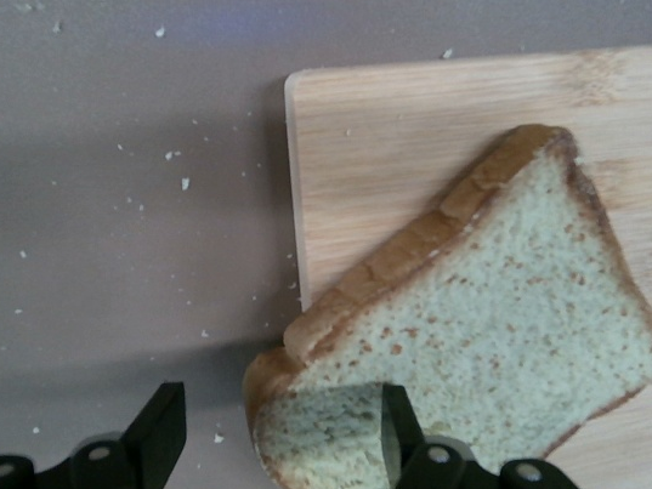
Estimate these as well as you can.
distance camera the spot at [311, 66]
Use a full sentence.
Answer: The spot at [311, 66] sits 14.4 cm from the camera.
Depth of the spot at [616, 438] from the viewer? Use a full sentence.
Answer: In this image, the depth of the spot at [616, 438] is roughly 21.8 cm.
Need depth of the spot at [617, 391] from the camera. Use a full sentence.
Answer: The estimated depth of the spot at [617, 391] from the camera is 18.1 cm.
